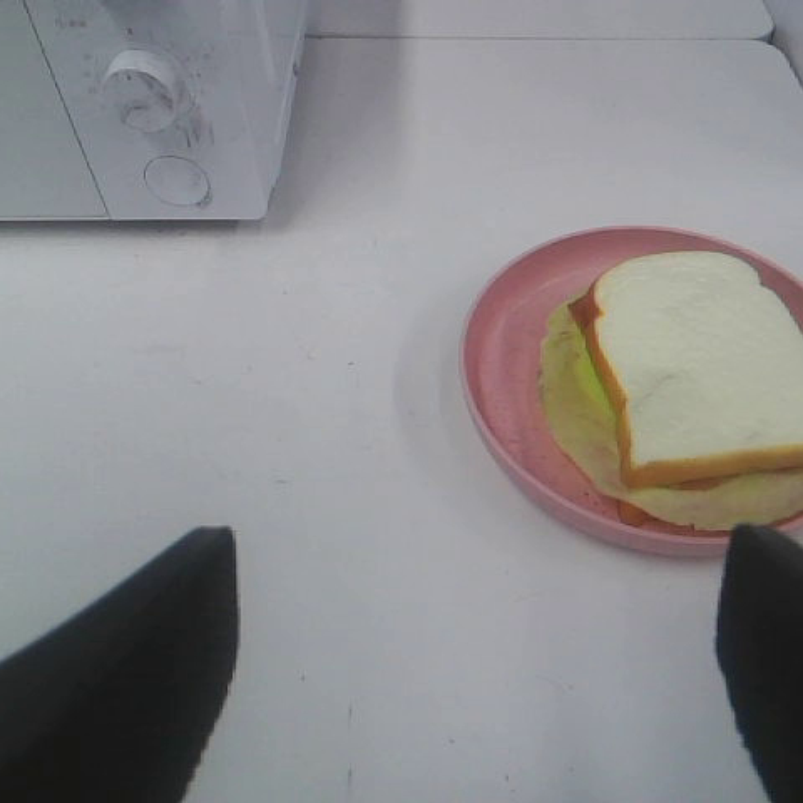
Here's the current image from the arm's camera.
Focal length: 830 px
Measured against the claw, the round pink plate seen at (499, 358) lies right.
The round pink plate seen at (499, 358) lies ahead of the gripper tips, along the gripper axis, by 32.7 cm.
